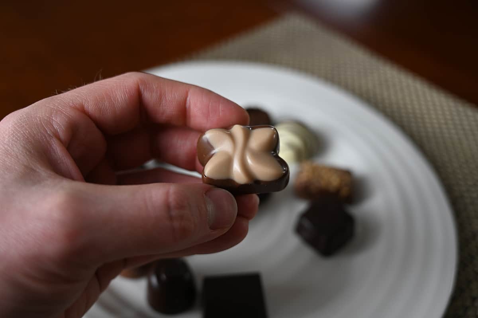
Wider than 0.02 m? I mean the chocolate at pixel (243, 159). Yes
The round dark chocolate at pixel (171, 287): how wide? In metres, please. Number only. 0.026
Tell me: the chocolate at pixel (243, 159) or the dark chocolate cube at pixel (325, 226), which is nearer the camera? chocolate
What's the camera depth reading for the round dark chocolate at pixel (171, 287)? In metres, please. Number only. 0.273
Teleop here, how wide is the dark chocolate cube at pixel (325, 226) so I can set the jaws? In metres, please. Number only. 0.029
